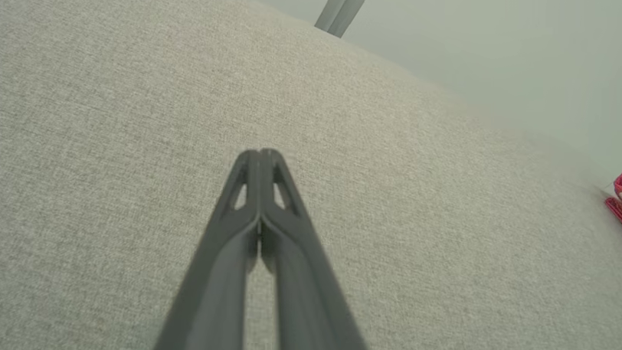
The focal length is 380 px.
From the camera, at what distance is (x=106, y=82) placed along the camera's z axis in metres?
0.195

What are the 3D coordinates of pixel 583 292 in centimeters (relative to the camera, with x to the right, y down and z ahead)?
(20.0, 8.7, 31.2)

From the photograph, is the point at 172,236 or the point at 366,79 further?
the point at 366,79

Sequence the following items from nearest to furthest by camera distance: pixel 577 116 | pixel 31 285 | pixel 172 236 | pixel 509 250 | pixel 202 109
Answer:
pixel 31 285, pixel 172 236, pixel 202 109, pixel 509 250, pixel 577 116

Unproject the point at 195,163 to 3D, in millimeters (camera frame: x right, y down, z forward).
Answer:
(-61, -6, 194)

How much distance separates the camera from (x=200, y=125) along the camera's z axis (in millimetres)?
213

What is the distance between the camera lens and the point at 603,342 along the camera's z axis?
11.29 inches

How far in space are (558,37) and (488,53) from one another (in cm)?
13.2

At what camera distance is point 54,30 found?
0.652ft

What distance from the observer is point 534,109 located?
924mm

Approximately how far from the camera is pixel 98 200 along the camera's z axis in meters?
0.155

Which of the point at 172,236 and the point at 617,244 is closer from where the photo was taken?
the point at 172,236

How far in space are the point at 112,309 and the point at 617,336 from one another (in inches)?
13.35

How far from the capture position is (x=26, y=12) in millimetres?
195

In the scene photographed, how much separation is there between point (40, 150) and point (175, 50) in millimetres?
125

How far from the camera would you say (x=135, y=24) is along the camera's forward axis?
24.2 cm

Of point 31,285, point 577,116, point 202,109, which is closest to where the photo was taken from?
point 31,285

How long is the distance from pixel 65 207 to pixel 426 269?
0.648 ft

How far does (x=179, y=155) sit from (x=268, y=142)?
0.200 ft

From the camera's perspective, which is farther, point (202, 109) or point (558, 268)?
point (558, 268)

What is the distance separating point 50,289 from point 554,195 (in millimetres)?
434

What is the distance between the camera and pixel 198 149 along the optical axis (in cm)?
20.0

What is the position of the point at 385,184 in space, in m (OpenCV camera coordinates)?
(0.050, 0.006, 0.267)
